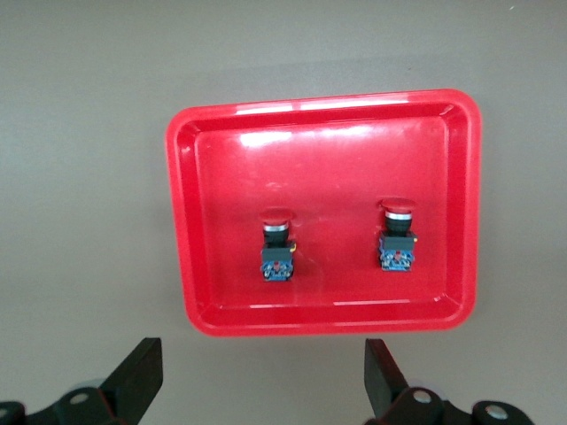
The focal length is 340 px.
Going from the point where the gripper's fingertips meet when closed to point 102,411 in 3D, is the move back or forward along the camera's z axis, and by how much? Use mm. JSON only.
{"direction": "back", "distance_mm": 69}

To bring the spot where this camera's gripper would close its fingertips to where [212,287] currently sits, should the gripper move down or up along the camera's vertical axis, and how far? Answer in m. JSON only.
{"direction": "down", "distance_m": 0.025}

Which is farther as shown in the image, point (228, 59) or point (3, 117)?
point (3, 117)

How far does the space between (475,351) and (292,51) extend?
0.415 metres

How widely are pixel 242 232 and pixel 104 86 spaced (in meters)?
0.229

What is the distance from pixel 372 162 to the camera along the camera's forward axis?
0.386 metres

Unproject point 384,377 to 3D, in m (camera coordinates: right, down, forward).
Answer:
(0.034, 0.056, 0.119)

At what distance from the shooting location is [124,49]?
37.8 centimetres

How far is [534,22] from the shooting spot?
351 millimetres

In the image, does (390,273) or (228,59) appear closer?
(228,59)

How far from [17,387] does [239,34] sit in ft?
1.779

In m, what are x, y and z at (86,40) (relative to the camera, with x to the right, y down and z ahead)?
(-0.222, -0.196, 0.378)

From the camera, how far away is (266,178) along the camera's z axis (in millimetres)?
396

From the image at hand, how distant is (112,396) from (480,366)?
0.449m

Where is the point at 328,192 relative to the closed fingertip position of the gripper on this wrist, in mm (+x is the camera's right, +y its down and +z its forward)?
(58, -90, 231)

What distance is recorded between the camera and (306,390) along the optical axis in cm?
44.1

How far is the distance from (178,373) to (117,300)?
0.406 ft

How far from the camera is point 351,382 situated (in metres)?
0.436

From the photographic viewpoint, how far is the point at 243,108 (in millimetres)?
353

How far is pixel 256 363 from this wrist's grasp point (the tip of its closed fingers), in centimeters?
30.3

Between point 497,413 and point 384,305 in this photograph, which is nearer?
point 497,413

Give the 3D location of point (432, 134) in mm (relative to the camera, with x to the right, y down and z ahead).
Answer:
(161, -91, 376)

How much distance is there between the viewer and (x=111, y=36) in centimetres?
37.6

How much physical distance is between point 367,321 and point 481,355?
6.25 inches

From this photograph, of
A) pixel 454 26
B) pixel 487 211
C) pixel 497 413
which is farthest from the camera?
pixel 487 211

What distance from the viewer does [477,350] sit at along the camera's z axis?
0.419 meters

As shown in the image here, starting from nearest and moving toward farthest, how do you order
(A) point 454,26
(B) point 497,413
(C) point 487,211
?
(B) point 497,413 → (A) point 454,26 → (C) point 487,211
